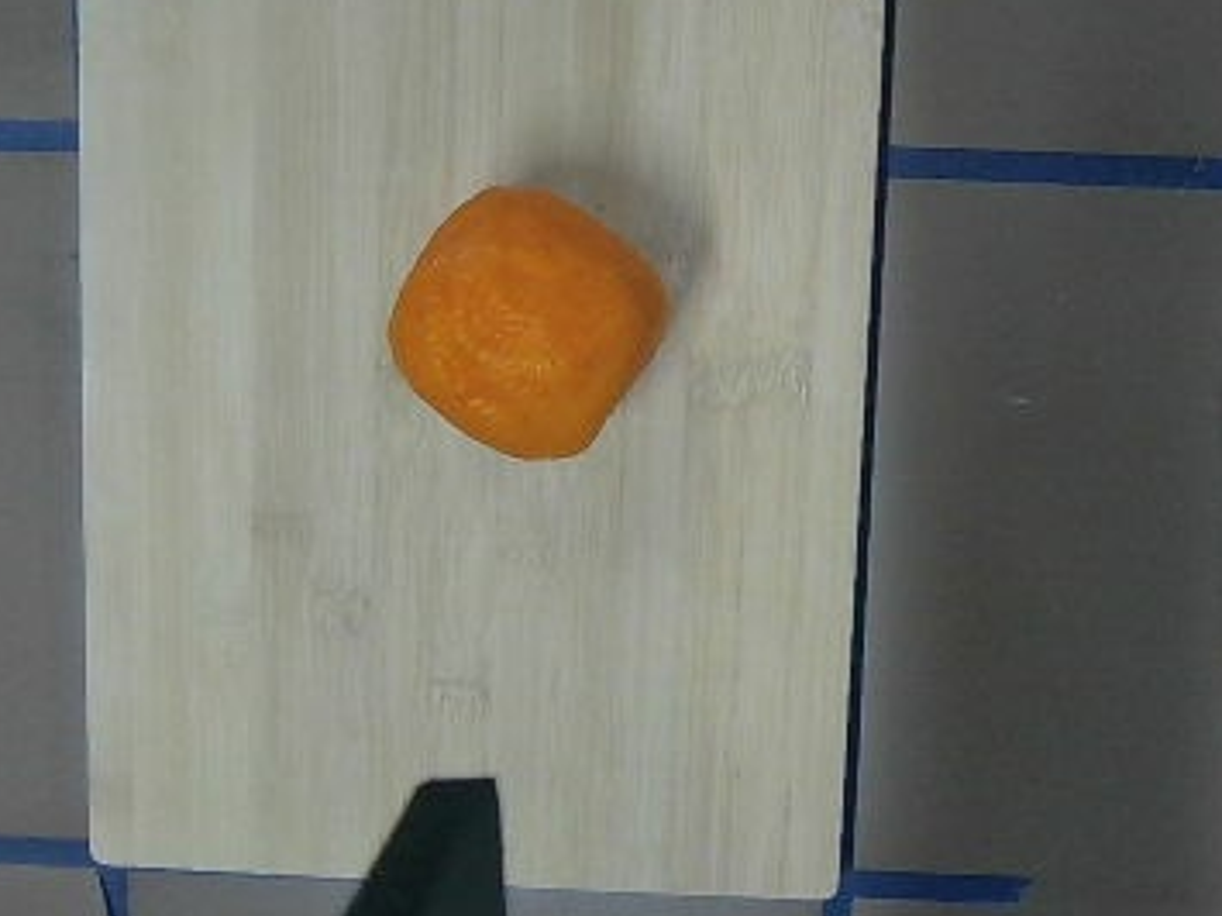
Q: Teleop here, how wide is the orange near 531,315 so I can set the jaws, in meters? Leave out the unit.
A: 0.067
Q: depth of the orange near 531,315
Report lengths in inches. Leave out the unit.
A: 16.8
